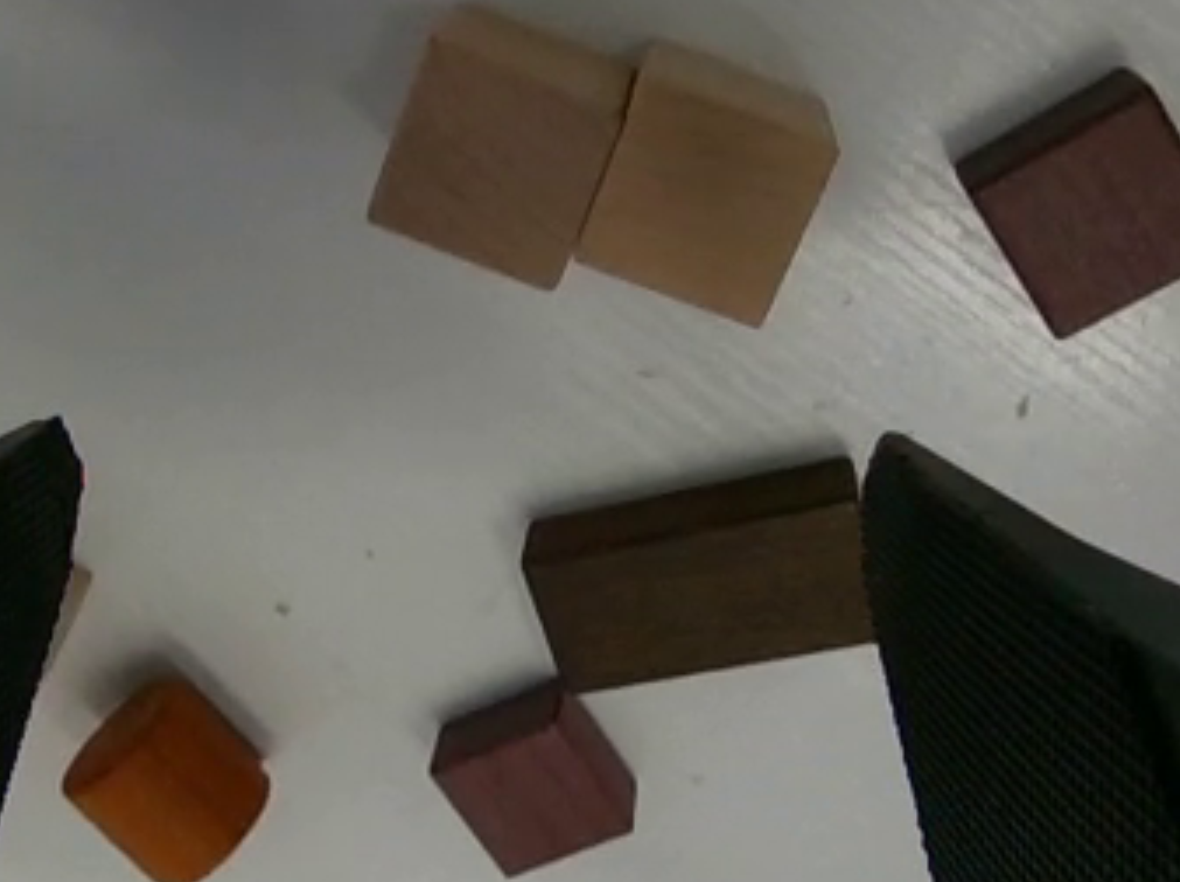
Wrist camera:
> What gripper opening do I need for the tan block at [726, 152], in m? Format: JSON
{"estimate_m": 0.029}
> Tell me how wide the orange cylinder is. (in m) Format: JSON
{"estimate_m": 0.035}
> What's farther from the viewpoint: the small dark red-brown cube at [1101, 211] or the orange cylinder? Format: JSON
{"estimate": "orange cylinder"}
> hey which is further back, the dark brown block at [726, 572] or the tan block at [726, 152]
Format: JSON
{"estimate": "dark brown block"}
